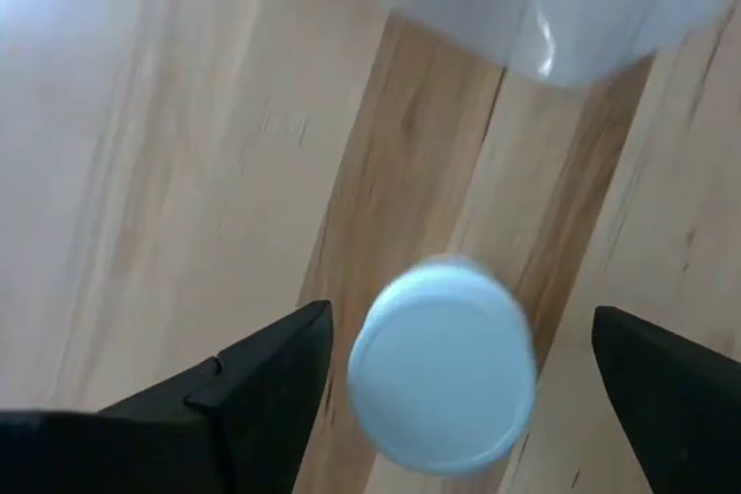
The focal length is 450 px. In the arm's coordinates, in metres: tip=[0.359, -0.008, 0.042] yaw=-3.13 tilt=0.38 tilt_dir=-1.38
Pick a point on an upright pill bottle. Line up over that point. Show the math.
Upright pill bottle: at (443, 364)
Spot straight below the gripper: (470, 328)
Offset right in the image ~ -0.005 m
Offset up in the image ~ -0.003 m
Image right, in the arm's axes = (cos(yaw), sin(yaw)) = (cos(-3.13), sin(-3.13)) = (-1.000, -0.012)
Image up, in the arm's axes = (-sin(yaw), cos(yaw)) = (0.012, -1.000)
Move = offset right * image right + offset up * image up = -0.005 * (-1.000, -0.012) + (-0.003) * (0.012, -1.000) = (0.005, 0.003) m
Target = tip + move = (0.359, -0.008) + (0.005, 0.003) = (0.364, -0.005) m
Length of the move = sqrt(0.005**2 + 0.003**2) = 0.006 m
Lined up before moving (within 0.02 m)? 0.006 < 0.02, so yes
